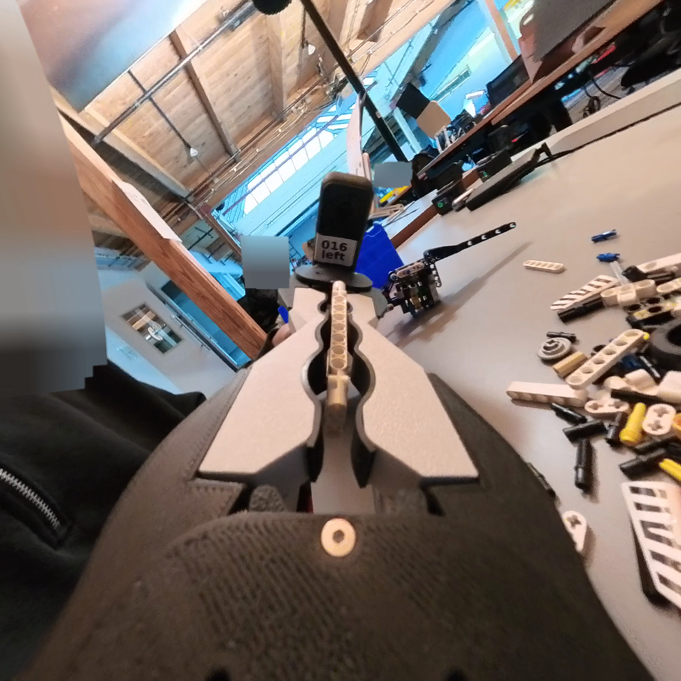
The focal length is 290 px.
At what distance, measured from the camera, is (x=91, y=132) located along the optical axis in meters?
2.799

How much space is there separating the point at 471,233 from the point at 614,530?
0.477 meters

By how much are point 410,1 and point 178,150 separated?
4.771 metres

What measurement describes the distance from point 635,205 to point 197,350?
538.9cm

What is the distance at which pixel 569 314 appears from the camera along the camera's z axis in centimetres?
19.3

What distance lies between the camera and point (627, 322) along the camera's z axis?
0.539 ft

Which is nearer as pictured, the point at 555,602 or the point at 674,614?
the point at 555,602

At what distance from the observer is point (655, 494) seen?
0.100m

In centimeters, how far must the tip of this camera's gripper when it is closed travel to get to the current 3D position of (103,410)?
28.5

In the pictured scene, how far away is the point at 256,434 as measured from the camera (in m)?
0.073

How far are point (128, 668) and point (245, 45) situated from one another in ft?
18.329

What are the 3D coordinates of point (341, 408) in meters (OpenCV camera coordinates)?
(0.000, 0.025, 0.104)

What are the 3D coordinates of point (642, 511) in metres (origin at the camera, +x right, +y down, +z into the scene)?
(0.104, 0.059, 0.098)

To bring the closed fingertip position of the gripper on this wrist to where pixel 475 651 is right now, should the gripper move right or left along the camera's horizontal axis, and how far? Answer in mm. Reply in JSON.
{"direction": "right", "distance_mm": 18}

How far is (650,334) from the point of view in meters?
0.149

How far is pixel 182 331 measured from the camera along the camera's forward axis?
192.06 inches

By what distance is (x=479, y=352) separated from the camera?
23.1 cm

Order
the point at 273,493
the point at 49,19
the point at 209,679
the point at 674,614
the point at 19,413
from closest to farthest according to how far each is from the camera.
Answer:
the point at 209,679, the point at 273,493, the point at 674,614, the point at 19,413, the point at 49,19

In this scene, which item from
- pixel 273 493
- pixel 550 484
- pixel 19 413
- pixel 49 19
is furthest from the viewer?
pixel 49 19

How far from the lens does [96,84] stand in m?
1.759

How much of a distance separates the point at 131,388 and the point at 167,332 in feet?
16.585

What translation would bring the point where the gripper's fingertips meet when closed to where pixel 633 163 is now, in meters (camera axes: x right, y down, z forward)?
(0.312, -0.174, 0.152)

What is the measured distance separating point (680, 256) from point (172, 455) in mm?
261

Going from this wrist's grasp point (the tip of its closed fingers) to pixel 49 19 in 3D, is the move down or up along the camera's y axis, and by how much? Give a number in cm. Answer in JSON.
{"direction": "up", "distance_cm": 183.4}

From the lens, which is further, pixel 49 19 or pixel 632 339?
pixel 49 19

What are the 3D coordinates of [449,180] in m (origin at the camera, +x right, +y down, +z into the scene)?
(0.285, -0.417, 0.744)

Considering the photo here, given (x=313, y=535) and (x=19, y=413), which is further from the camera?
(x=19, y=413)
